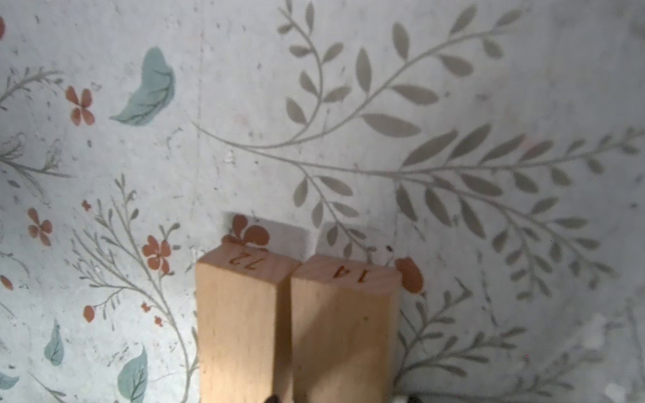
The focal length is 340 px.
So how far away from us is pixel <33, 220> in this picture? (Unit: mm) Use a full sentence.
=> The camera is separated from pixel <33, 220> by 140 millimetres.
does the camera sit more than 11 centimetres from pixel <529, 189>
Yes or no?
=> no
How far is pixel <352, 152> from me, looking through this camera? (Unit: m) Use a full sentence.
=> In camera coordinates, pixel <352, 152> has a depth of 0.085 metres.
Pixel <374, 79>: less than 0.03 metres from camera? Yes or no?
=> no
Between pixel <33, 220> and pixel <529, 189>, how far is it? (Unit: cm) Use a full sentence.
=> The actual distance between pixel <529, 189> and pixel <33, 220> is close to 17.0 centimetres.
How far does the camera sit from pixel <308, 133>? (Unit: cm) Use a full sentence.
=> Pixel <308, 133> lies at roughly 8.8 centimetres from the camera.
